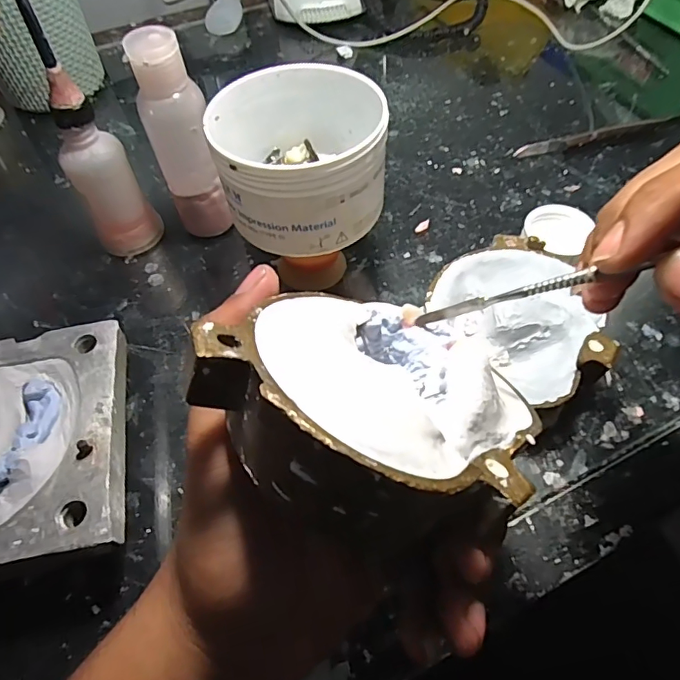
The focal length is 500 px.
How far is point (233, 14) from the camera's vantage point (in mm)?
507

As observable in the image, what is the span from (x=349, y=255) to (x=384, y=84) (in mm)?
215

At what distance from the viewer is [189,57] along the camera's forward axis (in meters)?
0.486

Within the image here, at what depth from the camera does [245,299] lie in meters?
0.168

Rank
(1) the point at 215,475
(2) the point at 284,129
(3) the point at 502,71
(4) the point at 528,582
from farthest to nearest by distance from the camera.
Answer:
(3) the point at 502,71
(2) the point at 284,129
(4) the point at 528,582
(1) the point at 215,475

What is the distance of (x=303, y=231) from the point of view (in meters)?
0.258

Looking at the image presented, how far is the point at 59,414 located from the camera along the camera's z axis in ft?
0.777

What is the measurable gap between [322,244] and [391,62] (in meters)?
0.309

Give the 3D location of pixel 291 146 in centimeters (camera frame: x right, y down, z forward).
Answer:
(-3.0, -12.0, 30.9)

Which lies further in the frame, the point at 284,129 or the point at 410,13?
the point at 410,13

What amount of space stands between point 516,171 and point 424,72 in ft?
0.518

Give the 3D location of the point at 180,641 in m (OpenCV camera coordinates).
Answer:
(-0.047, 0.088, 0.146)

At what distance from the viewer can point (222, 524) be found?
0.468 ft

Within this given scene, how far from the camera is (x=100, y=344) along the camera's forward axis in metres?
0.254

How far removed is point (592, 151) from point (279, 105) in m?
0.256

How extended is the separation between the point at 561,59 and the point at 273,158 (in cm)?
33.4

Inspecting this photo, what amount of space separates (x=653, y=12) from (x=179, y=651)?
0.662 m

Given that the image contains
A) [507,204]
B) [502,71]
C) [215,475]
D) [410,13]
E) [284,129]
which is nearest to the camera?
[215,475]

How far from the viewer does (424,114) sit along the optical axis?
426 mm

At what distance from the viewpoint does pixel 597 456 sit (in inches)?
10.16

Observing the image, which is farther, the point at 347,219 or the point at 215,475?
the point at 347,219

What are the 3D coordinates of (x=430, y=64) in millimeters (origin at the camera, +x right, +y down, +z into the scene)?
(87, -264, 477)

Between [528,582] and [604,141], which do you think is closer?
[528,582]
